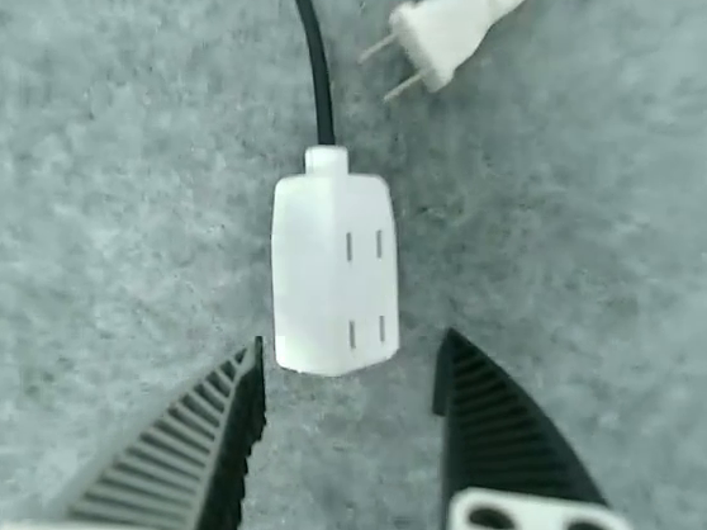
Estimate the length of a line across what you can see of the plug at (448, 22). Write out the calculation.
Physical size ≈ 1.8 cm
Endpoints: (424, 0), (476, 48)
Size in pixels = √((476 − 424)² + (48 − 0)²) = 71 px
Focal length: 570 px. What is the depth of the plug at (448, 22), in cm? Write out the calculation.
Depth = focal length × physical size ÷ size in pixels = 570 × 1.8 ÷ 71 = 14.5 cm
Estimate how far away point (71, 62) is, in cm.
15.6
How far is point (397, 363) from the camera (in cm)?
16.7
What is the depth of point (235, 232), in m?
0.16
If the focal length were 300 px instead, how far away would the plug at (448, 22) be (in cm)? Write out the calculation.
Depth = focal length × physical size ÷ size in pixels = 300 × 1.8 ÷ 71 = 7.6 cm
